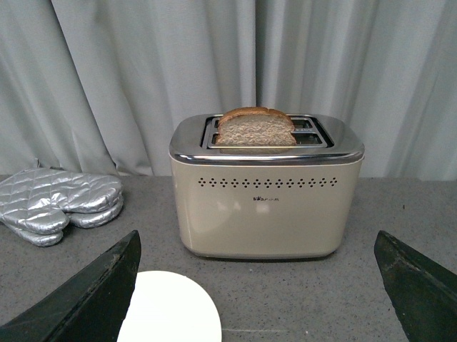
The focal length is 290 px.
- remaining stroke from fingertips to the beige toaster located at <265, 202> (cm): 22.2
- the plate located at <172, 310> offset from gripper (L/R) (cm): left: 8.1
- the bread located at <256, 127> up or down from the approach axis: down
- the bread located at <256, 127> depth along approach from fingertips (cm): 25.5
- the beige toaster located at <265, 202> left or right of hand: right
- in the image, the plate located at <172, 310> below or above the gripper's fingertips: below
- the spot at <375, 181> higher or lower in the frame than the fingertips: higher
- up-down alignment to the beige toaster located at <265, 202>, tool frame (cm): down: 14.4
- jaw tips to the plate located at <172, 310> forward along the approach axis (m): 0.149
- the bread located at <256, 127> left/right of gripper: right
